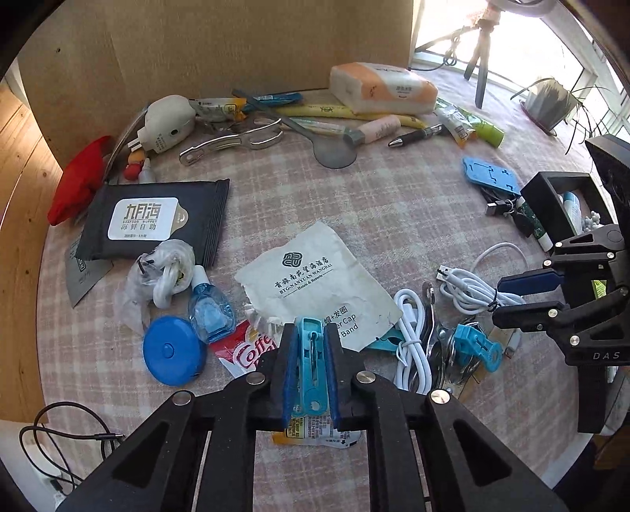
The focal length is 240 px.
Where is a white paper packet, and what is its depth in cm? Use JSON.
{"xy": [315, 284], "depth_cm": 14.7}
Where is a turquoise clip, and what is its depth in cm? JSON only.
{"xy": [311, 364], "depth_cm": 10.7}
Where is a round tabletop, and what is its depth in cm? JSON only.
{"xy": [393, 205], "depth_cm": 19.2}
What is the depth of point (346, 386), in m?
0.077
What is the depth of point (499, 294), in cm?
13.5
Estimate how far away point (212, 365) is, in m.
0.146
